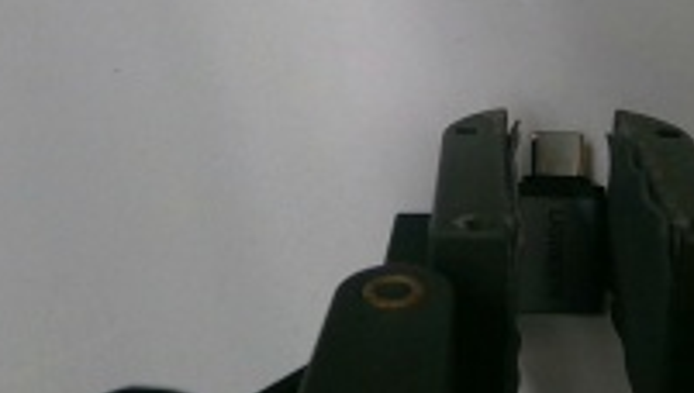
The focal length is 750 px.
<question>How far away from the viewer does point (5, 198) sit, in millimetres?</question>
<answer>130 millimetres</answer>
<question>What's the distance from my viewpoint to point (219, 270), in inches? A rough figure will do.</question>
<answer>5 inches</answer>
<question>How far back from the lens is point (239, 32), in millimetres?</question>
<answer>127 millimetres</answer>
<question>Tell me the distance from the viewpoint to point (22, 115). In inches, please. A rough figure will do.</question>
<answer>5 inches</answer>
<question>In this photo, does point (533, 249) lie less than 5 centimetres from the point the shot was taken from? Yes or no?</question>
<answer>no</answer>
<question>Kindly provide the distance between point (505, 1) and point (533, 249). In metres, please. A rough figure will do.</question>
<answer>0.05 metres</answer>
